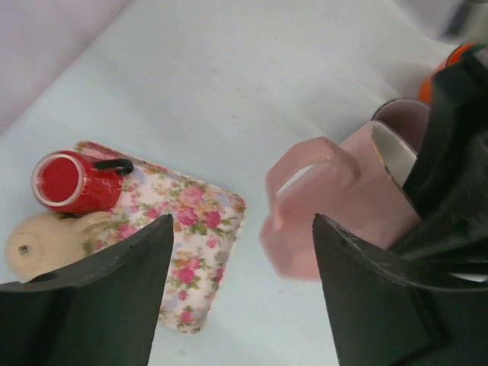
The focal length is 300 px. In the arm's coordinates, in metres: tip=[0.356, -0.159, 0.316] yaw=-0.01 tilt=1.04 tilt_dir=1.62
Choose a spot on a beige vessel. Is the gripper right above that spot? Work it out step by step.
Beige vessel: pixel (39, 244)
Where the gripper would land: (267, 227)
Gap right in the picture ≈ -0.289 m
Gap up in the picture ≈ -0.021 m
Picture right, in the arm's axes = (cos(yaw), sin(yaw)) = (cos(-0.01), sin(-0.01)) = (1.000, -0.010)
Picture up, in the arm's axes = (-sin(yaw), cos(yaw)) = (0.010, 1.000)
Move = gap right × picture right + gap up × picture up = -0.289 × (1.000, -0.010) + (-0.021) × (0.010, 1.000) = (-0.289, -0.018) m
Target = tip + move = (0.356, -0.159) + (-0.289, -0.018) = (0.067, -0.177) m
Distance to move = √((-0.289)² + (-0.018)²) = 0.290 m
Lined up (within 0.02 m)? 0.290 ≥ 0.02, so no
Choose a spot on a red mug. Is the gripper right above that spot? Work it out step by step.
Red mug: pixel (72, 181)
Where the gripper would land: (267, 227)
Gap right in the picture ≈ -0.249 m
Gap up in the picture ≈ 0.060 m
Picture right, in the arm's axes = (cos(yaw), sin(yaw)) = (cos(-0.01), sin(-0.01)) = (1.000, -0.010)
Picture up, in the arm's axes = (-sin(yaw), cos(yaw)) = (0.010, 1.000)
Move = gap right × picture right + gap up × picture up = -0.249 × (1.000, -0.010) + 0.060 × (0.010, 1.000) = (-0.248, 0.062) m
Target = tip + move = (0.356, -0.159) + (-0.248, 0.062) = (0.108, -0.097) m
Distance to move = √((-0.248)² + 0.062²) = 0.256 m
Lined up (within 0.02 m)? 0.256 ≥ 0.02, so no
